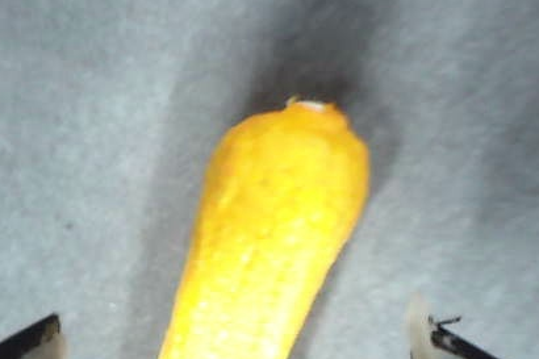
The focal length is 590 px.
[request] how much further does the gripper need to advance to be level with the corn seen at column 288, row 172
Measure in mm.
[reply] 23
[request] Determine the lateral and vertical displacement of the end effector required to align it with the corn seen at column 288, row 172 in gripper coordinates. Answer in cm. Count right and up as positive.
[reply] 1.2, 3.0
